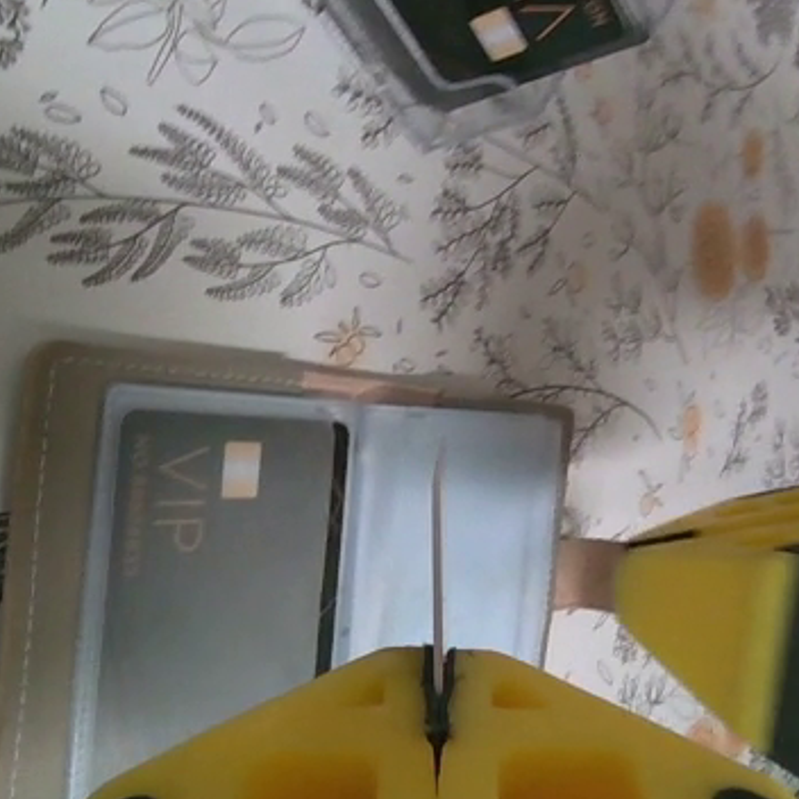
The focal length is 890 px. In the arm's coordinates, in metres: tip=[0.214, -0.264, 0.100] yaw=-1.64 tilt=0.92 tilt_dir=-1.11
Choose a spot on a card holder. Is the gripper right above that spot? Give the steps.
Card holder: at (26, 575)
Where the gripper would land: (67, 568)
Error right in the picture: about -0.006 m
Error up in the picture: about 0.000 m
Picture right, in the arm's axes = (cos(yaw), sin(yaw)) = (cos(-1.64), sin(-1.64)) = (-0.069, -0.998)
Picture up, in the arm's axes = (-sin(yaw), cos(yaw)) = (0.998, -0.069)
Move = error right * picture right + error up * picture up = -0.006 * (-0.069, -0.998) + 0.000 * (0.998, -0.069) = (0.000, 0.006) m
Target = tip + move = (0.214, -0.264) + (0.000, 0.006) = (0.214, -0.258) m
Length of the move = sqrt(0.000^2 + 0.006^2) = 0.006 m
Lined up (within 0.02 m)? 0.006 < 0.02, so yes
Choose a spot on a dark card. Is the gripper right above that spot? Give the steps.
Dark card: at (207, 552)
Where the gripper would land: (67, 568)
Error right in the picture: about 0.026 m
Error up in the picture: about -0.001 m
Picture right, in the arm's axes = (cos(yaw), sin(yaw)) = (cos(-1.64), sin(-1.64)) = (-0.069, -0.998)
Picture up, in the arm's axes = (-sin(yaw), cos(yaw)) = (0.998, -0.069)
Move = error right * picture right + error up * picture up = 0.026 * (-0.069, -0.998) + (-0.001) * (0.998, -0.069) = (-0.003, -0.026) m
Target = tip + move = (0.214, -0.264) + (-0.003, -0.026) = (0.211, -0.290) m
Length of the move = sqrt((-0.003)^2 + (-0.026)^2) = 0.026 m
Lined up (within 0.02 m)? 0.026 >= 0.02, so no
